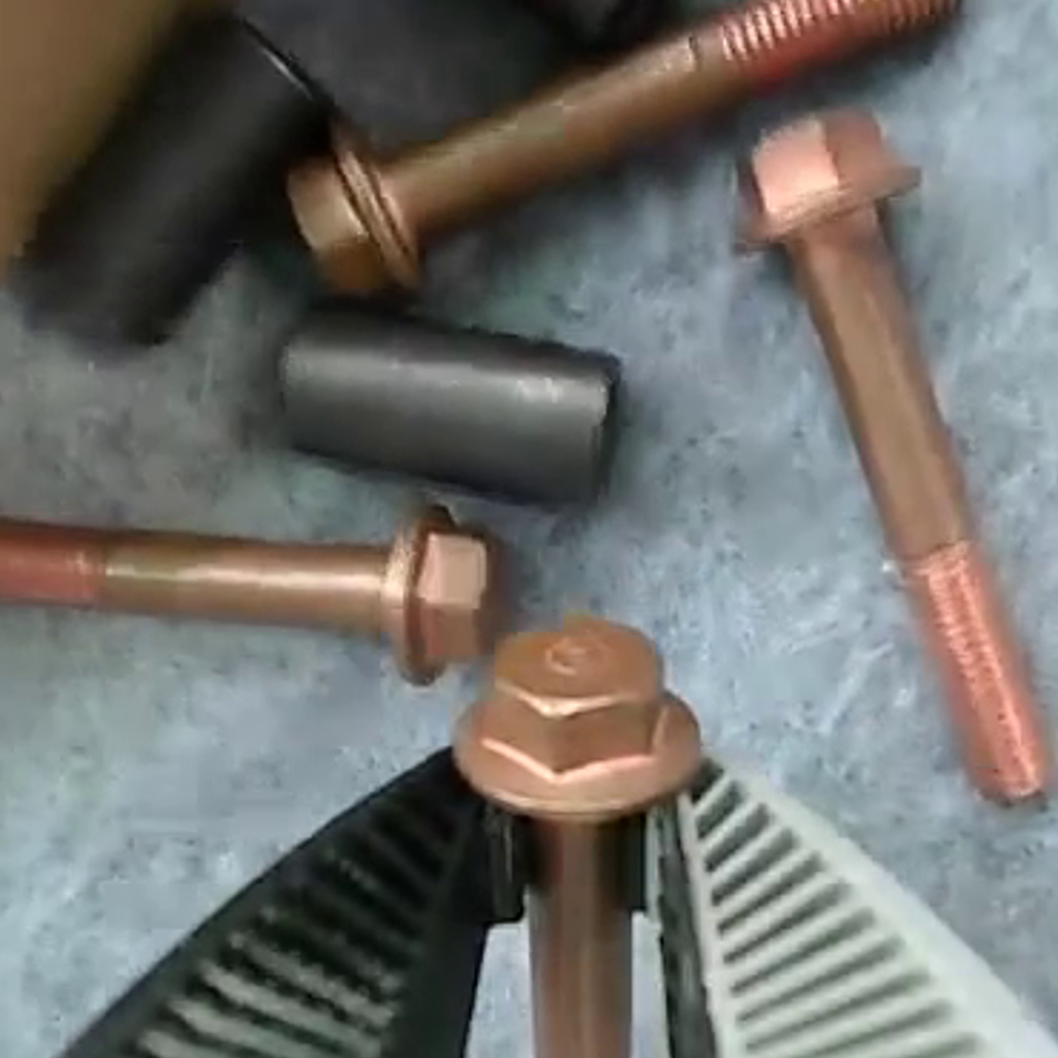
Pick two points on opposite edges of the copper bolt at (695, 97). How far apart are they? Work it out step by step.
Actual span ≈ 7.3 cm
Edge pixels: (301, 233), (952, 10)
Span in the image = √((952 - 301)² + (233 - 10)²) = 688 px
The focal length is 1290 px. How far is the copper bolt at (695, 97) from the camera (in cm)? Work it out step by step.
Depth = focal length × actual span / span in the image = 1290 × 7.3 / 688 = 13.7 cm
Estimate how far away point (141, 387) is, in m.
0.155
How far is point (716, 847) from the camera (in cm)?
10.4
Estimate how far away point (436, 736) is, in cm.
15.6
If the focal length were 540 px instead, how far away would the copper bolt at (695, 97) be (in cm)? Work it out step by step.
Depth = focal length × actual span / span in the image = 540 × 7.3 / 688 = 5.7 cm
